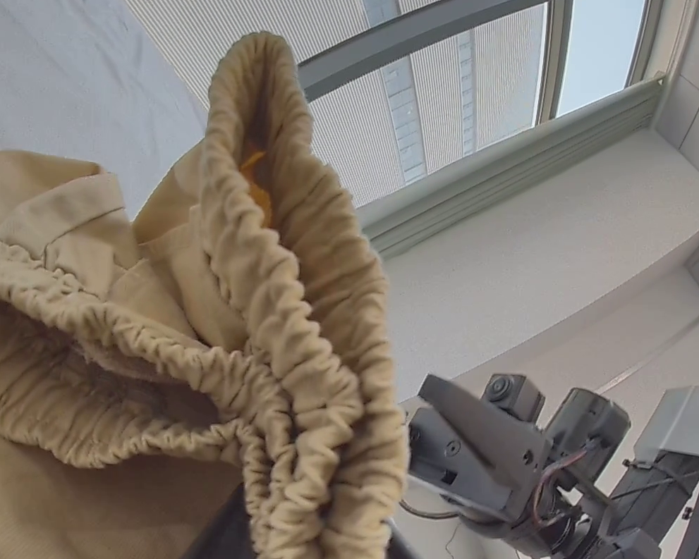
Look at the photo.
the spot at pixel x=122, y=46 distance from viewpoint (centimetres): 53
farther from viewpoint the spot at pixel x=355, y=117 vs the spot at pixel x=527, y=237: spot at pixel x=527, y=237
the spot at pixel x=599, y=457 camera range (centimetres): 22
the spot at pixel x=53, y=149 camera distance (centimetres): 25
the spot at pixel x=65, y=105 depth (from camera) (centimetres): 29
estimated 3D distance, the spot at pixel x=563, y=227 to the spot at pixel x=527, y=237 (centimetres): 23
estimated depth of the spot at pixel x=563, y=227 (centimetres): 199
